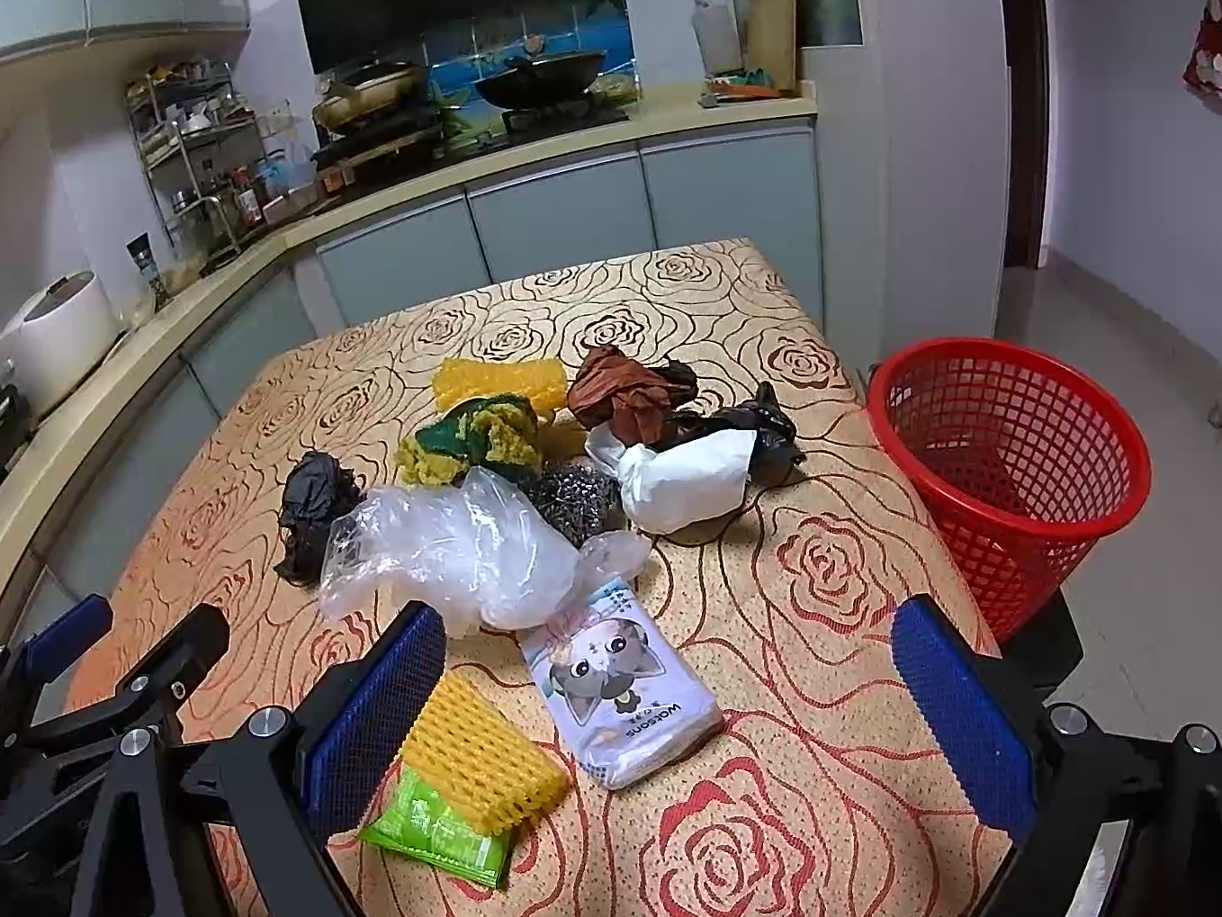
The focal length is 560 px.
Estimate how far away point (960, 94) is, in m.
0.744
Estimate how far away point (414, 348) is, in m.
0.518
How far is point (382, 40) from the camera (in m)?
1.030
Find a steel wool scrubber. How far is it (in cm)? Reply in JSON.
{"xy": [579, 497], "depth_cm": 25.9}
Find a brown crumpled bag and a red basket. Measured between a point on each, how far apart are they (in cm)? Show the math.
Brown crumpled bag: pixel (629, 393), depth ~ 26.6 cm
Red basket: pixel (1016, 456), depth ~ 40.4 cm
Gap in the image plane ~ 31.5 cm
Depth gap = 40.4 - 26.6 = 13.8 cm
Total distance = sqrt(gap in the image plane**2 + depth gap**2) = sqrt(31.5**2 + 13.8**2) = 34.4 cm
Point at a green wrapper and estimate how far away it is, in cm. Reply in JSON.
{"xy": [431, 834], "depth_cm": 15.7}
